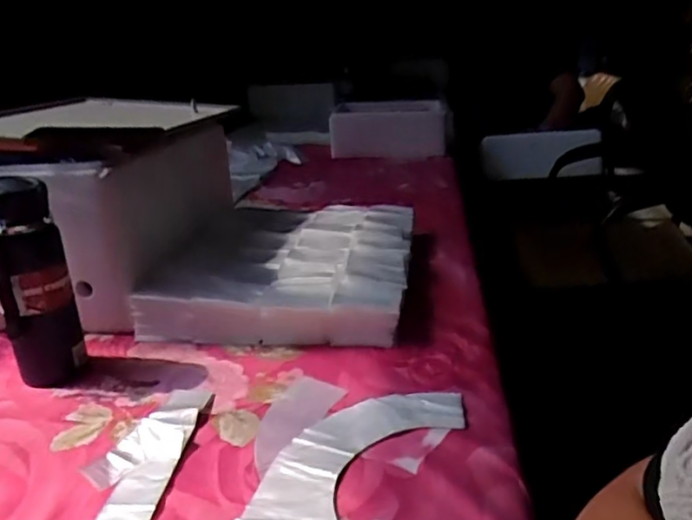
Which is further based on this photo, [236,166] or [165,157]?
[236,166]

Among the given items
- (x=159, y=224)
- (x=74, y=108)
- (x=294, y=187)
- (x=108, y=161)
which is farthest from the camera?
(x=294, y=187)

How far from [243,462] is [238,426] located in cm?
6.0

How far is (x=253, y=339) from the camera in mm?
793

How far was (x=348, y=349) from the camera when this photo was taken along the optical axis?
77.7cm

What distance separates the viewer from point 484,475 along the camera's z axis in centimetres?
55.5

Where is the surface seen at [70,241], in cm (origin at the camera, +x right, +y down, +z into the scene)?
(-33.1, -2.2, 74.9)

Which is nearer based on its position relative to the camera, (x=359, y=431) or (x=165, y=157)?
(x=359, y=431)

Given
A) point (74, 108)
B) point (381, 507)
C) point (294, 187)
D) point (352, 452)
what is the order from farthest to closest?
point (294, 187) → point (74, 108) → point (352, 452) → point (381, 507)

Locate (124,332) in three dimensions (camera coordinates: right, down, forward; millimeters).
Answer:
(-292, 95, 820)

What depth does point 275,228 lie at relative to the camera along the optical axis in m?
1.02

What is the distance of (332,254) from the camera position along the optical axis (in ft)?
2.96

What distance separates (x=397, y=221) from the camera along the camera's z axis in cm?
104.8

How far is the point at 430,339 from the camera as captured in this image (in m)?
0.77

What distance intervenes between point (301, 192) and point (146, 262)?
2.250 ft

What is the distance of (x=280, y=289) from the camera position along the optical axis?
80.2cm

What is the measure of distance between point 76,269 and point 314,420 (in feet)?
1.20

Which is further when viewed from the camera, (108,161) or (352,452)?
(108,161)

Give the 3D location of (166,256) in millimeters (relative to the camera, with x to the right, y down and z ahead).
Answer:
(-245, -5, 846)

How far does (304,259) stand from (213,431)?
316mm

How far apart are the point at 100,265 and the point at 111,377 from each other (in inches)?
5.53

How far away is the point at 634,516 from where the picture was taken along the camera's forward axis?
0.997 feet
